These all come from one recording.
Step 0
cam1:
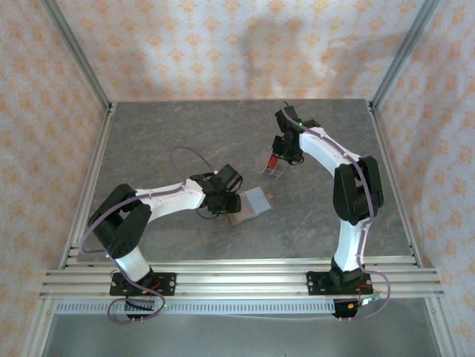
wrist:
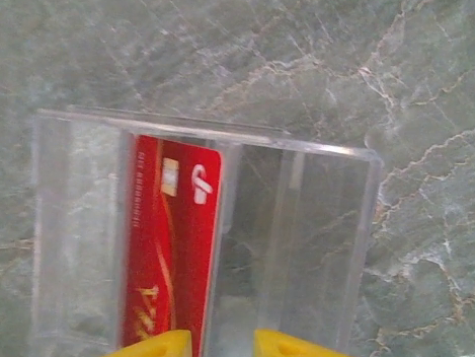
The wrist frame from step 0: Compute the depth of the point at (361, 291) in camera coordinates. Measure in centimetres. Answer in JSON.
{"answer_cm": 15.6}
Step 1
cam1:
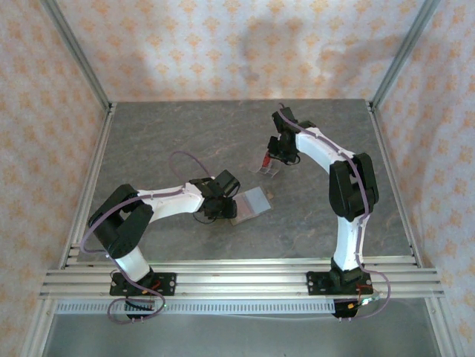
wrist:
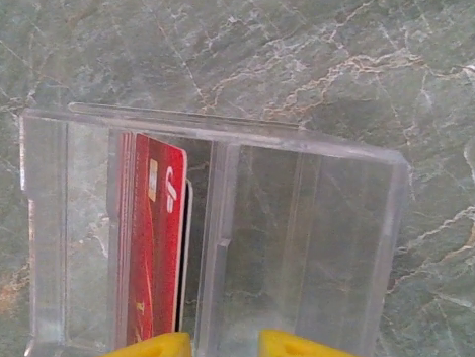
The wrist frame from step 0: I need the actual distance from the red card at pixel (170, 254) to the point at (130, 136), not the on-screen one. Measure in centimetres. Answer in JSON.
{"answer_cm": 6.4}
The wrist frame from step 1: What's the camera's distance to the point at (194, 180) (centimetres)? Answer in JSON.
{"answer_cm": 14.9}
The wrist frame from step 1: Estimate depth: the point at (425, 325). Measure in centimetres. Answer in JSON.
{"answer_cm": 13.8}
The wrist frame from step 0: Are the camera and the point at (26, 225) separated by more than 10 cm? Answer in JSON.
{"answer": true}
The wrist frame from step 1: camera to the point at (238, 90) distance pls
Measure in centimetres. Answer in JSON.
{"answer_cm": 14.1}
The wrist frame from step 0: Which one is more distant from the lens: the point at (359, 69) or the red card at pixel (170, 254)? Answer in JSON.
{"answer": "point at (359, 69)"}
